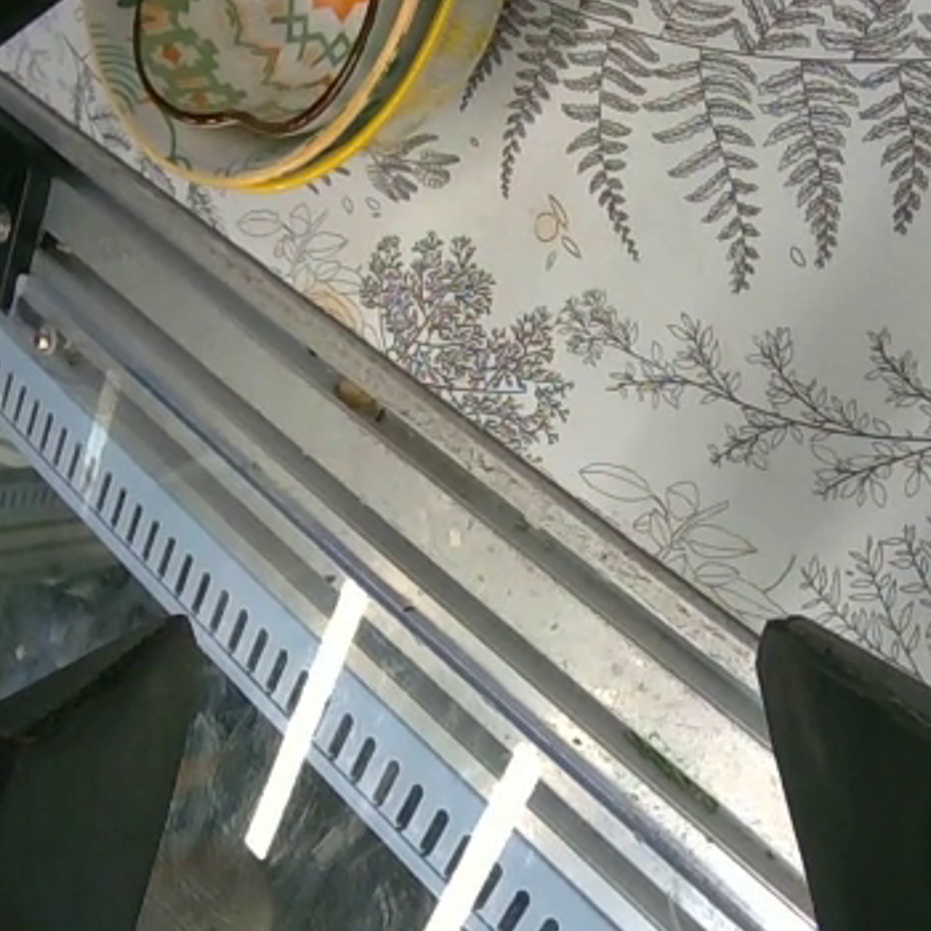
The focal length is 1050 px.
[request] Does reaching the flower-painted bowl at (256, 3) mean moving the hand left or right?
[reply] Left
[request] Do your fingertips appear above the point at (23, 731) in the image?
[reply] Yes
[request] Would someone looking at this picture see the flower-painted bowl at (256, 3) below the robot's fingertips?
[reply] No
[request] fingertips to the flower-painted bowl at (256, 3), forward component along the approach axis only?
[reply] 19.3 cm
